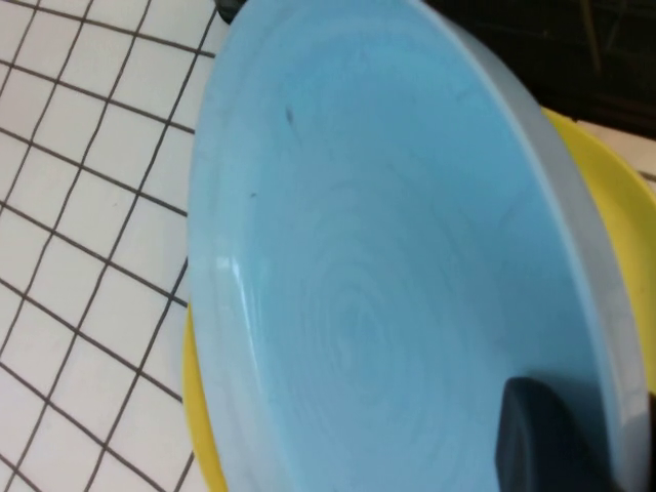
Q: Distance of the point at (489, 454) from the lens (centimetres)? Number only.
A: 15.3
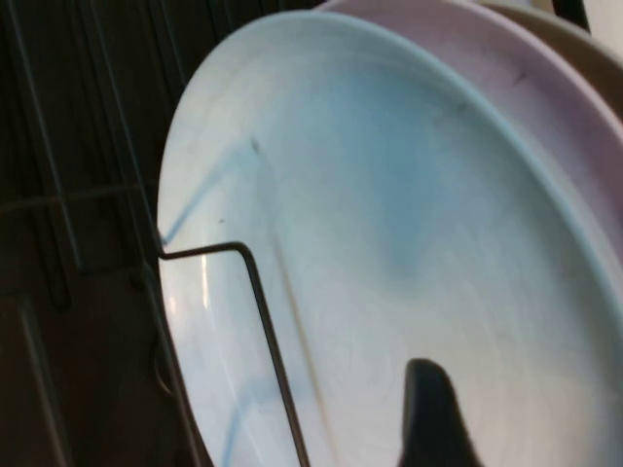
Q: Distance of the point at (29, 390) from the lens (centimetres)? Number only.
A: 22.3
